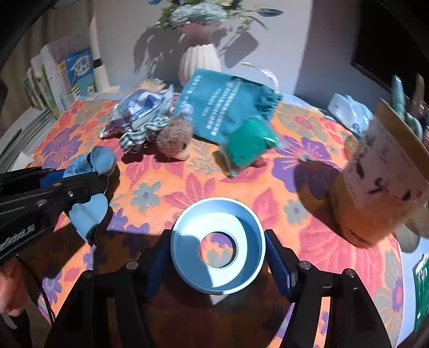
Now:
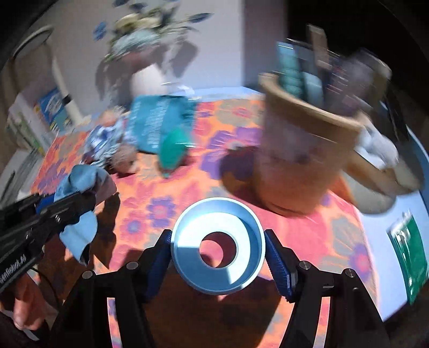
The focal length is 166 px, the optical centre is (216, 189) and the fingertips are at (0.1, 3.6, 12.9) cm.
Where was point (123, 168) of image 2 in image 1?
[171, 150]
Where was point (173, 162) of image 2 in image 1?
[247, 159]
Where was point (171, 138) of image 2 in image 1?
[248, 128]
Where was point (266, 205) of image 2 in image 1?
[342, 232]
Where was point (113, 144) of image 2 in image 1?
[160, 116]
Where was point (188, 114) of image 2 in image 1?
[269, 107]
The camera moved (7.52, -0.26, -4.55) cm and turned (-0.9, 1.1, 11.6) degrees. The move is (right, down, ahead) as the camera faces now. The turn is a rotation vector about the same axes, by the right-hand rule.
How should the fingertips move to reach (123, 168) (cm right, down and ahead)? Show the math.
In image 1: (171, 150)
Lens distortion: too large to triangulate
Depth by eye ~ 20.8 cm
Right of the camera ~ -13.3 cm
Down from the camera ~ -3.0 cm
From the fingertips = (right, down, depth) - fingertips = (-13.3, -3.0, 20.8) - (0.1, 3.6, 12.9) = (-13.4, -6.6, 7.9) cm
Between the fingers? no
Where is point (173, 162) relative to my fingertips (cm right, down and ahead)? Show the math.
In image 1: (247, 159)
Lens distortion: small
Corrected for the turn = (247, 159) rotated by (0.9, -1.1, -11.6) degrees = (237, 151)
Disparity in x = 237 - 173 = 64 px
Pixels from centre = 237 - 216 = 21 px
Depth = (focal length * move right - pixels from centre * move ahead) / disparity = (166 * 7.52 - 21 * (-4.55)) / 64 = (1248.32 - (-95.55)) / 64 = 1343.87 / 64 = 21.0 cm
Right of the camera ~ -5.7 cm
Down from the camera ~ -3.6 cm
From the fingertips = (right, down, depth) - fingertips = (-5.7, -3.6, 21.0) - (0.1, 3.6, 12.9) = (-5.8, -7.2, 8.1) cm
Between the fingers? no
